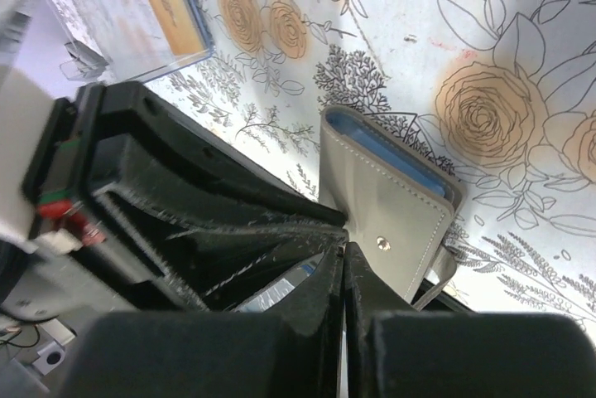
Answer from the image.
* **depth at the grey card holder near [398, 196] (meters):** 0.15
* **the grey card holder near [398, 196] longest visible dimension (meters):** 0.09
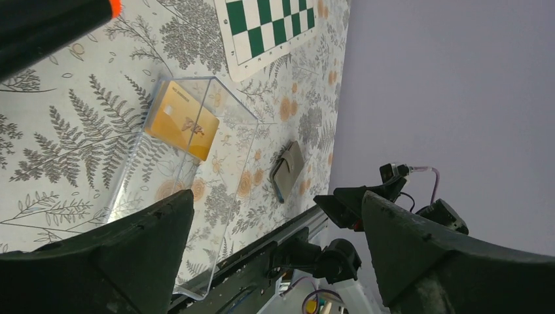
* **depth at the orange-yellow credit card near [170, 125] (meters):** 0.28
